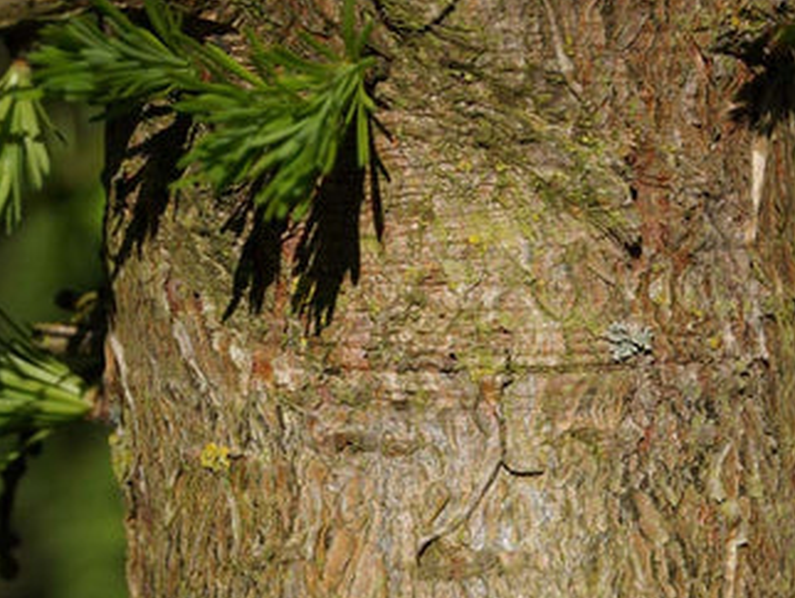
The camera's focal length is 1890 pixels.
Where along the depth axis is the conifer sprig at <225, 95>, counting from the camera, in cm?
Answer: About 46.8 centimetres
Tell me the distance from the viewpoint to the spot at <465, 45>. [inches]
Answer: About 19.6 inches
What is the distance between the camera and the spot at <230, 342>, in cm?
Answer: About 51.1 centimetres
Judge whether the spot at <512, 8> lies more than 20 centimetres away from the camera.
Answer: Yes
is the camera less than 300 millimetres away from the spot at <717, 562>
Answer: No
